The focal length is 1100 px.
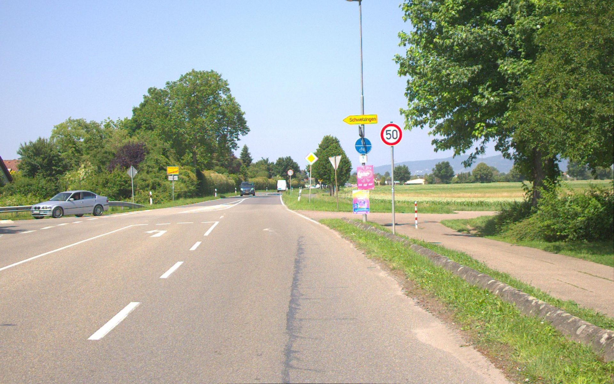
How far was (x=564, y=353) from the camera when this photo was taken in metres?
8.44

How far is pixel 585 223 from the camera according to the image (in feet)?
92.8

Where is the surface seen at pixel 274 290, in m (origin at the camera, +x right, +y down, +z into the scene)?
(-0.40, 1.32, 14.20)

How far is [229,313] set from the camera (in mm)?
11895

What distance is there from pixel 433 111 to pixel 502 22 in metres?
3.41

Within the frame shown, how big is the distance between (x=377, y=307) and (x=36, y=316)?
378 centimetres

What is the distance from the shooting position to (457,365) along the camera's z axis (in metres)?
8.72

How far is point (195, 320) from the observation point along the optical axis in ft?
37.0

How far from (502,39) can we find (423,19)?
9.11 ft

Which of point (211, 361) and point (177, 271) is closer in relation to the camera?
point (211, 361)

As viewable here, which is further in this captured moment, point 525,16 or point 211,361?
point 525,16

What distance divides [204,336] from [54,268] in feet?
27.3

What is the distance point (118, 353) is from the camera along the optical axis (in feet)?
30.6

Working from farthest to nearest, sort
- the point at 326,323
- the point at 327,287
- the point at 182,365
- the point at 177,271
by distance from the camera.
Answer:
the point at 177,271
the point at 327,287
the point at 326,323
the point at 182,365

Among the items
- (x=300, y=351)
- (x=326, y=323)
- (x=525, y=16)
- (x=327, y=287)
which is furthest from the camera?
(x=525, y=16)

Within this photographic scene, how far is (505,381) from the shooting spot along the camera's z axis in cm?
805

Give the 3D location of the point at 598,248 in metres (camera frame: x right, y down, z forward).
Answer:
(6.54, 1.34, 24.37)

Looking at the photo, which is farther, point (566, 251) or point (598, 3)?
point (566, 251)

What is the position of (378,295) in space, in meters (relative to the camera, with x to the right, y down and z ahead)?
(0.92, 1.34, 13.71)

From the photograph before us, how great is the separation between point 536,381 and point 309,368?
6.00 ft

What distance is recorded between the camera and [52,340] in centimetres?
993

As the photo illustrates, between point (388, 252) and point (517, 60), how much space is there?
1284 cm

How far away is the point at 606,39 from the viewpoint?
2184 cm
